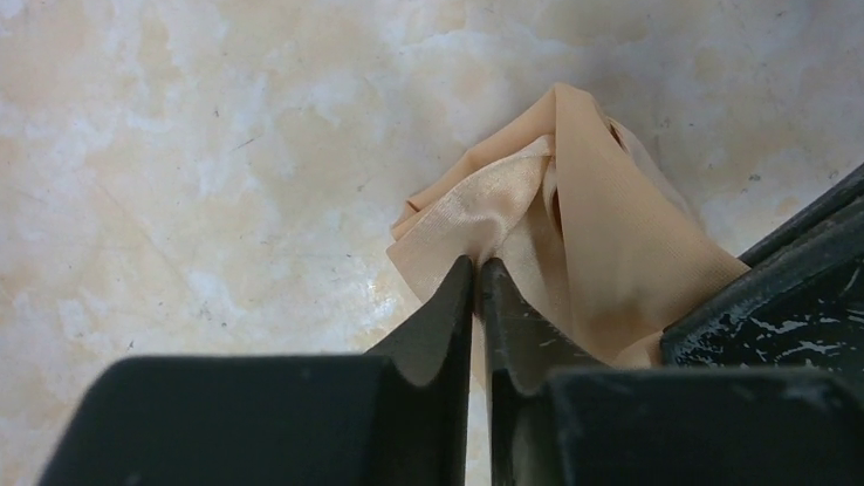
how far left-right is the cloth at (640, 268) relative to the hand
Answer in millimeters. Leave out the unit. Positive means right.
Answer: +33
